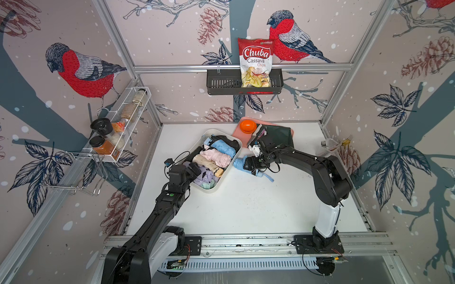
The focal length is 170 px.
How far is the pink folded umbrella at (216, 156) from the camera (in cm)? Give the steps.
Real size ~ 17.0 cm
Opposite edges: (202, 150), (230, 163)
Size in pixels = sqrt((230 - 202)**2 + (163 - 150)**2) = 31 px
Distance from the camera = focal length * real size / size in pixels = 170 * 17.0 / 31 = 93.2 cm
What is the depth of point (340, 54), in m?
0.920
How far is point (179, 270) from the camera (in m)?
0.718
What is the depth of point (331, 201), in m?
0.502
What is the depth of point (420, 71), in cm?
61.9
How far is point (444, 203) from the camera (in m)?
0.562
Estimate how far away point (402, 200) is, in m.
0.700
